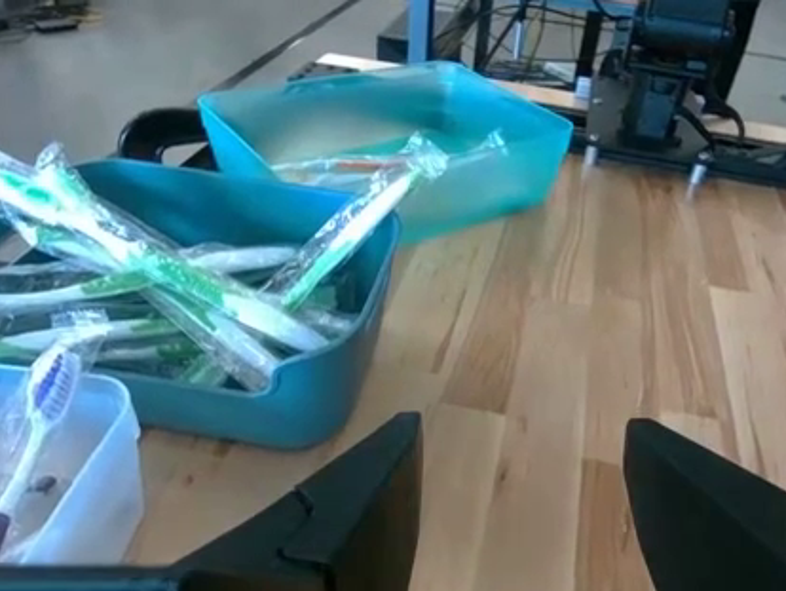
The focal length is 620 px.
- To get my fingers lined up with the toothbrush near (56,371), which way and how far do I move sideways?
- 17.4 centimetres left to line up with the toothbrush near (56,371).
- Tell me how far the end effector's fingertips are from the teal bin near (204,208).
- 32.7 centimetres in a straight line.
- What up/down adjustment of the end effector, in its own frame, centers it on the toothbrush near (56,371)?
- The up/down offset of the toothbrush near (56,371) from the tool axis, in the gripper's own frame, is 3.6 centimetres down.
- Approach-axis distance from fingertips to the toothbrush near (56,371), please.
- Looks like 12.5 centimetres.
